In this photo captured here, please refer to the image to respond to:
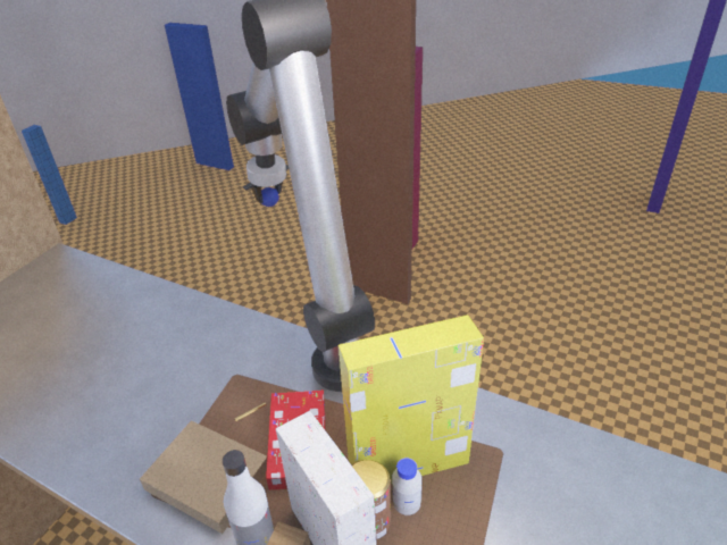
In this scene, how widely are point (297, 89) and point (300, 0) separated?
0.122m

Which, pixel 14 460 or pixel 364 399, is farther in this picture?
pixel 14 460

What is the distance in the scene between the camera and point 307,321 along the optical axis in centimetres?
112.6

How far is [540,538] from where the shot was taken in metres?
0.919

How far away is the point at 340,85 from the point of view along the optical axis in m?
2.183

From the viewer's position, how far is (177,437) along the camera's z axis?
3.400 feet

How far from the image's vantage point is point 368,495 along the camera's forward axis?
747mm

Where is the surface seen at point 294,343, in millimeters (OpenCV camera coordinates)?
(-149, 154, 1268)

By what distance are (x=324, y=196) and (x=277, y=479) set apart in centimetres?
47.7

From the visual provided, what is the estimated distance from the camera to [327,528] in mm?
782

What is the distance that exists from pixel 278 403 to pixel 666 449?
5.100 ft

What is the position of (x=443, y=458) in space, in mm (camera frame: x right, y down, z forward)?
(133, 310, 993)

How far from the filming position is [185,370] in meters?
1.212

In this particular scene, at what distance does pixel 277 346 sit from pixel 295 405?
20.5cm

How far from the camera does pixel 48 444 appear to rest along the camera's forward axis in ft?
3.513

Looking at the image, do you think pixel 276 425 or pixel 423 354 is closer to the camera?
pixel 423 354

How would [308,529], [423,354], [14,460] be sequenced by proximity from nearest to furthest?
1. [423,354]
2. [308,529]
3. [14,460]
